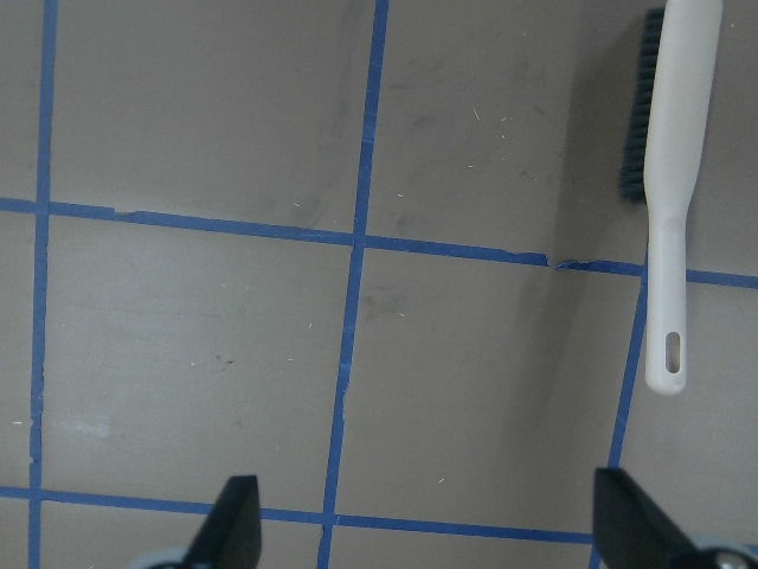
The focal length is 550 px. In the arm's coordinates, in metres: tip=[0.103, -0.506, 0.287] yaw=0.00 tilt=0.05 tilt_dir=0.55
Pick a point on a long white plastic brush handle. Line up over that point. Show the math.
Long white plastic brush handle: at (685, 64)
Where the gripper would land: (383, 331)
Gap right in the image ≈ 0.204 m
Gap up in the image ≈ 0.186 m
Image right, in the arm's axes = (cos(yaw), sin(yaw)) = (cos(0.00), sin(0.00)) = (1.000, 0.000)
Image up, in the arm's axes = (-sin(yaw), cos(yaw)) = (0.000, 1.000)
Move = gap right × image right + gap up × image up = 0.204 × (1.000, 0.000) + 0.186 × (0.000, 1.000) = (0.204, 0.186) m
New position = tip + move = (0.103, -0.506) + (0.204, 0.186) = (0.307, -0.320) m
Distance to move = √(0.204² + 0.186²) = 0.276 m
Lined up already (within 0.02 m)? 0.276 ≥ 0.02, so no
